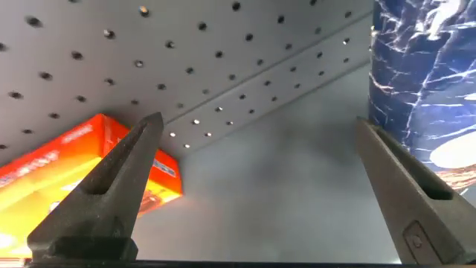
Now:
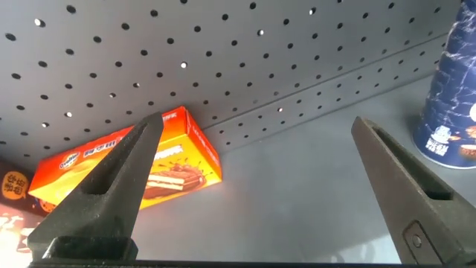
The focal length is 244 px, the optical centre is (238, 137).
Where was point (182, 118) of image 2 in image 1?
[97, 133]
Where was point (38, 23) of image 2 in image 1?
out of view
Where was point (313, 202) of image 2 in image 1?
[294, 218]
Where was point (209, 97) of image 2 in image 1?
[138, 96]
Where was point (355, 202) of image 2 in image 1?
[348, 214]
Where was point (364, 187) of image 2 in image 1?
[360, 193]
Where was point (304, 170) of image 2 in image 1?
[281, 173]
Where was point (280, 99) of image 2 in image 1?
[240, 84]
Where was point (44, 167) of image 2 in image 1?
out of view
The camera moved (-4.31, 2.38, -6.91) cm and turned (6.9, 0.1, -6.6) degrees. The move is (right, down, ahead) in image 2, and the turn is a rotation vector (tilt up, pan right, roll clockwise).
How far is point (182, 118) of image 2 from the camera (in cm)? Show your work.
In image 1: (97, 133)
Lens distortion: small
With the camera's turn undone = (97, 133) rotated by (-6.9, -0.1, 6.6) degrees = (96, 146)
Shift in x = 96 − 182 = -86 px
Pixels from centre = 96 − 238 = -142 px
Depth = (focal length × move right − pixels from centre × move ahead) ÷ shift = (244 × (-4.31) − (-142) × (-6.91)) ÷ (-86) = (-1051.64 − 981.22) ÷ (-86) = -2032.86 ÷ (-86) = 23.6 cm
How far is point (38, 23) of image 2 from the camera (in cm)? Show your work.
In image 1: out of view, so can't triangulate
Depth ≈ 17.1 cm
